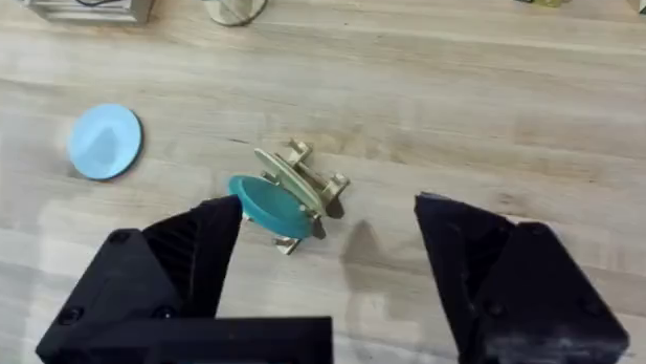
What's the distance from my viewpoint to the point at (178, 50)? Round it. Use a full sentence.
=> The camera is separated from the point at (178, 50) by 23 inches.
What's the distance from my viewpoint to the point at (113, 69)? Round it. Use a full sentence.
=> The camera is separated from the point at (113, 69) by 23 inches.
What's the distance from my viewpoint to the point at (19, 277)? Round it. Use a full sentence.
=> The camera is separated from the point at (19, 277) by 22 inches.
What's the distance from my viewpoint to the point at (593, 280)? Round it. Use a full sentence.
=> The camera is separated from the point at (593, 280) by 17 inches.
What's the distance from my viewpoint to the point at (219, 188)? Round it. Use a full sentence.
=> The camera is separated from the point at (219, 188) by 21 inches.
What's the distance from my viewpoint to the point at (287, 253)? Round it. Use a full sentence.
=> The camera is separated from the point at (287, 253) by 20 inches.
